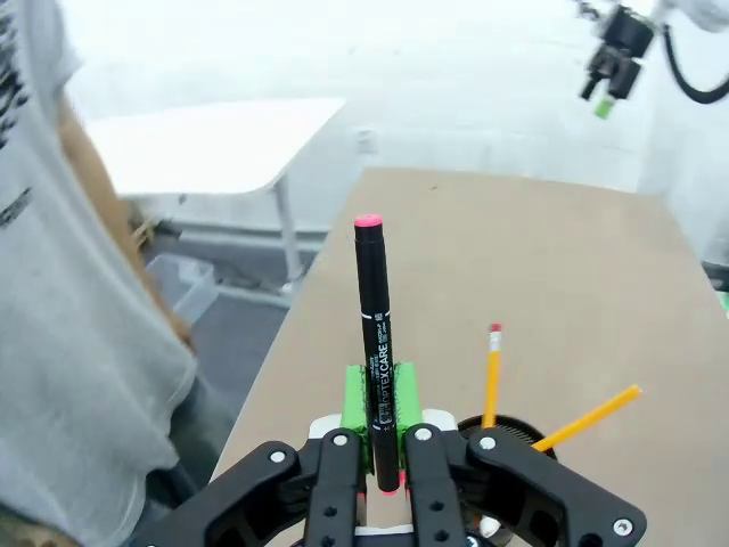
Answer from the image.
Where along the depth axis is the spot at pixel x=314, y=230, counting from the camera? about 210 cm
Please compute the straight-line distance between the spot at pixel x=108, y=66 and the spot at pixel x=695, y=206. about 296 cm
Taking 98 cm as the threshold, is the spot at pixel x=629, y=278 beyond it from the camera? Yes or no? no
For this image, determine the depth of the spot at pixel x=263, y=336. about 166 cm
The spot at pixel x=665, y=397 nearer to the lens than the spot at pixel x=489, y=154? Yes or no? yes
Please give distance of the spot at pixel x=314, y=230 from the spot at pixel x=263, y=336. about 67 cm
